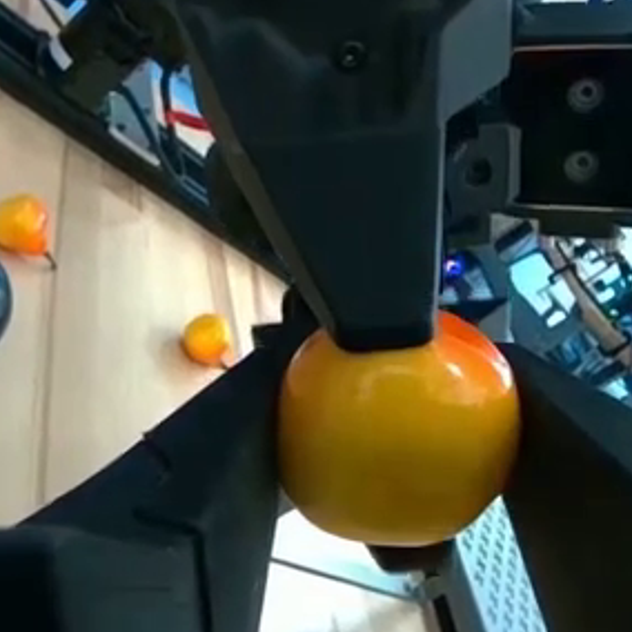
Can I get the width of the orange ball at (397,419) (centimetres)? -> My estimate is 3.0 centimetres.
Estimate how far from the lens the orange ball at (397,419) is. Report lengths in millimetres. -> That's 84 millimetres.
